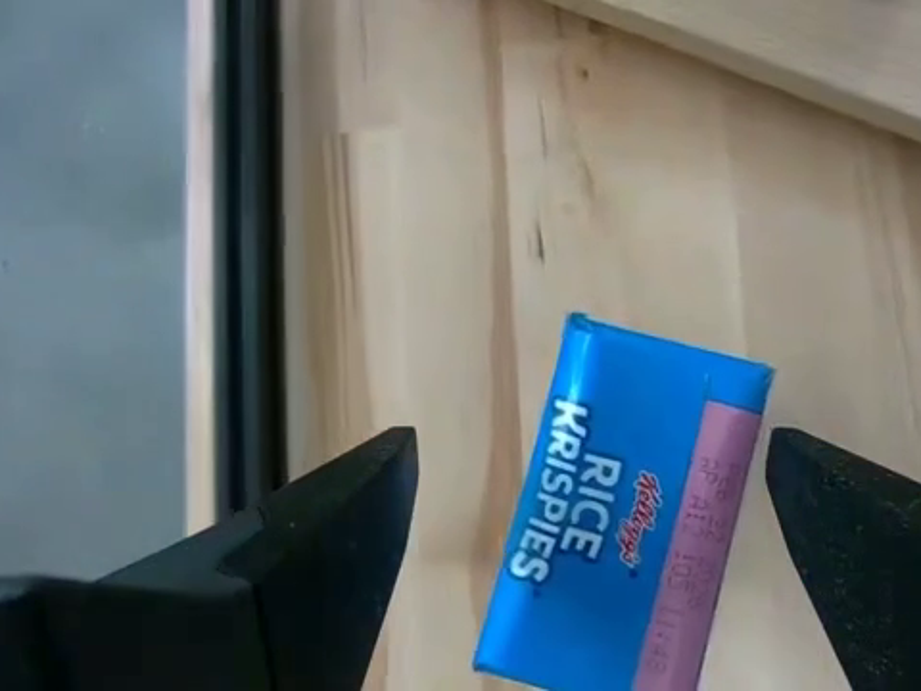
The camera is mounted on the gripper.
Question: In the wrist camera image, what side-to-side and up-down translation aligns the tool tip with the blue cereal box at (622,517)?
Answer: That's 0 cm right and 1 cm down.

